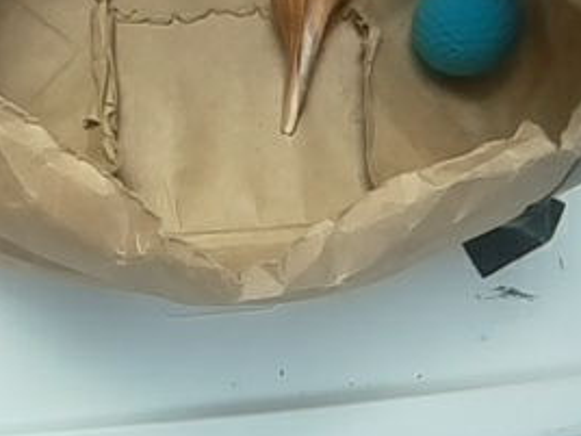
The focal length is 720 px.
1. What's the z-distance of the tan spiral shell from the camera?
About 30.1 centimetres
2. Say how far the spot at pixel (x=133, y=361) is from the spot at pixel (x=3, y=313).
About 5.5 centimetres
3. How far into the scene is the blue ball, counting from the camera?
About 29.8 centimetres
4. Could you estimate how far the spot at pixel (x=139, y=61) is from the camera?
About 29.5 centimetres
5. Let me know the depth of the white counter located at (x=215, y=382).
About 27.3 centimetres
